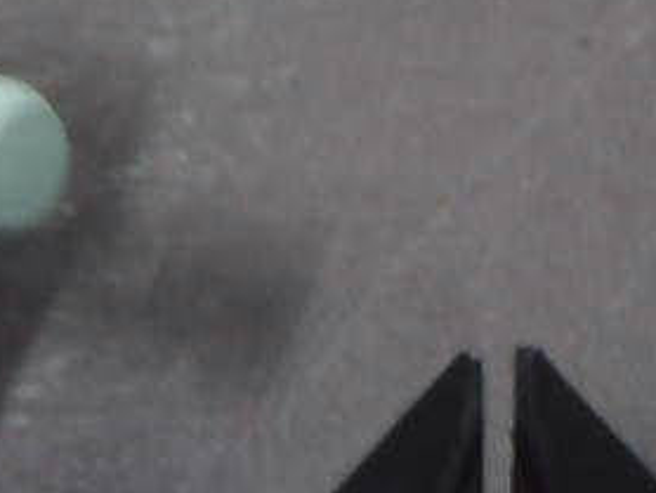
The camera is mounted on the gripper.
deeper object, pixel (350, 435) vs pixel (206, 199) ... pixel (206, 199)
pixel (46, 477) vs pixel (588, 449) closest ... pixel (588, 449)
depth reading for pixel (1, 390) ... 325 mm
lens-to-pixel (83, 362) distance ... 330 mm
